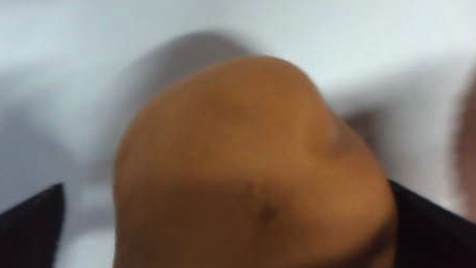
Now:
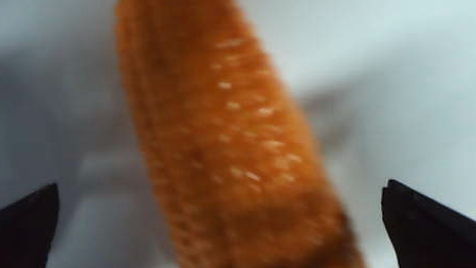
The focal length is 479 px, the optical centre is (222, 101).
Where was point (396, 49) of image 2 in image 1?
out of view
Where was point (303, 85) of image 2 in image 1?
out of view
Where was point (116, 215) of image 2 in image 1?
on the gripper
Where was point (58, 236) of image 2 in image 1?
on the gripper
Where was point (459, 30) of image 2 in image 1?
out of view
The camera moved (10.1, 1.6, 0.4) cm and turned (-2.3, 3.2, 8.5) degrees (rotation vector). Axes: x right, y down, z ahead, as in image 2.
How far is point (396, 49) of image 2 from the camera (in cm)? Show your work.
Same point in image 1: out of view, so can't triangulate
Depth ≈ 17.6 cm
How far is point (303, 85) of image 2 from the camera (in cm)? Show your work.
Same point in image 1: out of view, so can't triangulate
Depth ≈ 17.1 cm
